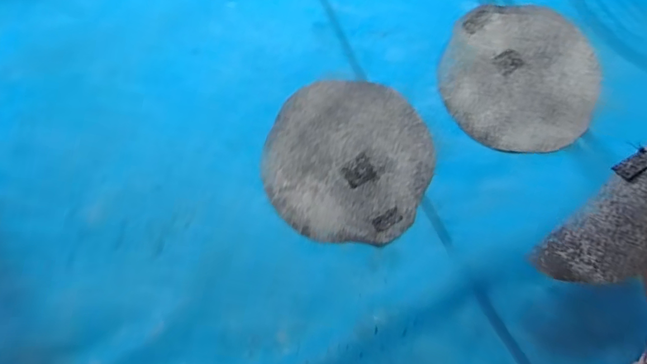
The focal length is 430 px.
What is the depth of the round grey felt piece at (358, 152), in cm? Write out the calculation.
Edge pixels: (260, 163), (435, 163)
Real span ~ 15.4 cm
Span in the image = 435 - 260 = 175 px
Distance from the camera = focal length * real span / span in the image = 430 * 15.4 / 175 = 37.8 cm
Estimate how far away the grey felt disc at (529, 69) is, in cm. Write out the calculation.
Edge pixels: (437, 78), (601, 78)
Real span ~ 15.6 cm
Span in the image = 601 - 437 = 164 px
Distance from the camera = focal length * real span / span in the image = 430 * 15.6 / 164 = 40.9 cm
